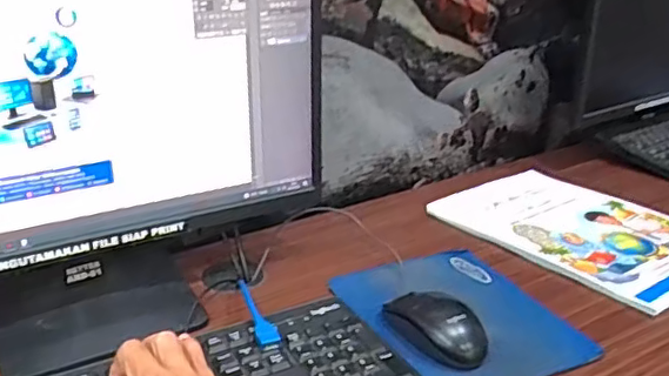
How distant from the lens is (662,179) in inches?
38.87

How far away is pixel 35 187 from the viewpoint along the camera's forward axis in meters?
0.547

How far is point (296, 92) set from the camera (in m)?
0.658

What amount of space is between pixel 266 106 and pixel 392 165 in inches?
13.32

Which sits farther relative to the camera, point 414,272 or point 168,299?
point 414,272

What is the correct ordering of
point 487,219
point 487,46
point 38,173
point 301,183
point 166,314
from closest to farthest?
point 38,173
point 166,314
point 301,183
point 487,219
point 487,46

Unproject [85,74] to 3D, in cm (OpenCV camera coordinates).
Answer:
(-21.2, -9.6, 54.4)

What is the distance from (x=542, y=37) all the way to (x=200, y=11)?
631 millimetres

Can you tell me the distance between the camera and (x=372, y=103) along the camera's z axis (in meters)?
0.884

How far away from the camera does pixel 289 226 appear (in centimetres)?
74.7

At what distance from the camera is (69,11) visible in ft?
1.707

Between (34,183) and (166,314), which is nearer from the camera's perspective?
(34,183)

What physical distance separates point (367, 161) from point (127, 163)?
0.404 m

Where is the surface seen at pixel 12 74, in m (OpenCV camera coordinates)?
(-0.259, -0.091, 0.511)

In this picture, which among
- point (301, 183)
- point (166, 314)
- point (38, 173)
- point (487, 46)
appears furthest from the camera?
point (487, 46)

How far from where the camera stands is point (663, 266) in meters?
0.725

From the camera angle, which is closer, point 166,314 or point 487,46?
point 166,314

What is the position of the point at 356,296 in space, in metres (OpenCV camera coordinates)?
(0.021, 0.110, 0.667)

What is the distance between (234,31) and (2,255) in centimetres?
28.7

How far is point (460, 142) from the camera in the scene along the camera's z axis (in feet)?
3.314

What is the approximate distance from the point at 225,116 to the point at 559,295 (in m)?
0.390

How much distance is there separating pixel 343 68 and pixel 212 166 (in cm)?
27.6

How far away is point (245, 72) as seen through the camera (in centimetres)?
62.0
